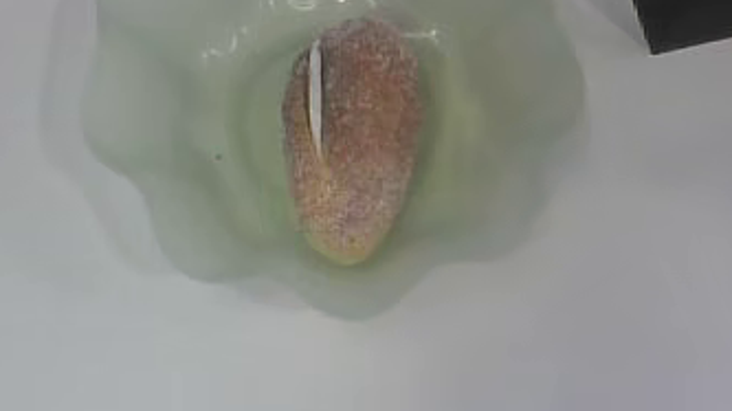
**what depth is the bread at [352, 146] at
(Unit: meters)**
0.45

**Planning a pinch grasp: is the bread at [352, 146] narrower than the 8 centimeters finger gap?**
yes

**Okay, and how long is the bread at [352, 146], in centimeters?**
11

